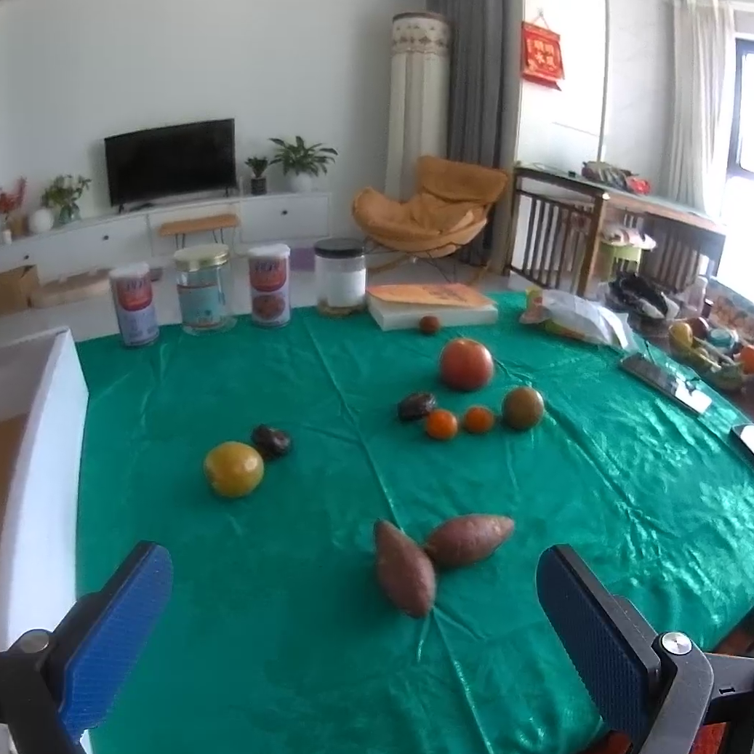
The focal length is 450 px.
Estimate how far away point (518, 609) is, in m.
0.299
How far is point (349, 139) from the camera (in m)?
2.645
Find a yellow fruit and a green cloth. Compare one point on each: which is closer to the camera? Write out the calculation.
Yellow fruit: at (233, 467), depth ≈ 37.1 cm
Green cloth: at (286, 717), depth ≈ 23.4 cm
Comparison: 23.4 < 37.1
Closer to the camera: green cloth
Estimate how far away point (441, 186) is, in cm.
233.3
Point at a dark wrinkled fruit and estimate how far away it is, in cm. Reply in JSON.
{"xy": [274, 444], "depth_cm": 42.1}
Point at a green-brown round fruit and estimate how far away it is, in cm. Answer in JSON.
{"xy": [524, 408], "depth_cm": 46.9}
